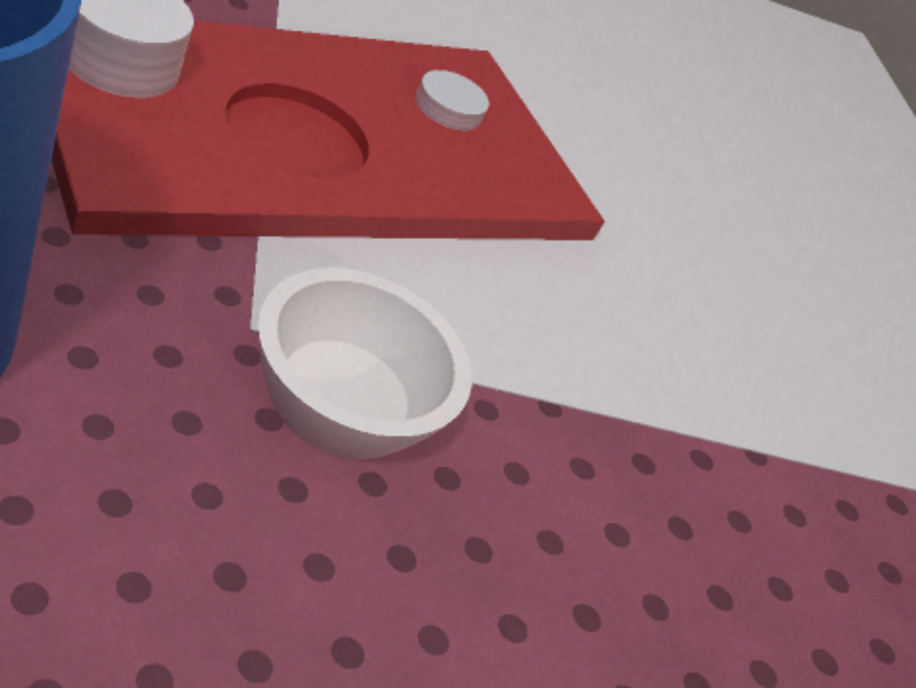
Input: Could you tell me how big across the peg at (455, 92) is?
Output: 0.025 m
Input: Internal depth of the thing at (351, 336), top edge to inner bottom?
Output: 0.016 m
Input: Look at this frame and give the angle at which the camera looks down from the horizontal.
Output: 39 deg
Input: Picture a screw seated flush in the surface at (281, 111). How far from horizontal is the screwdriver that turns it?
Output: 90 deg
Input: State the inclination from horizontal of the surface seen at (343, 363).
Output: 0 deg
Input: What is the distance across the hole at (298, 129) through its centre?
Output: 0.047 m
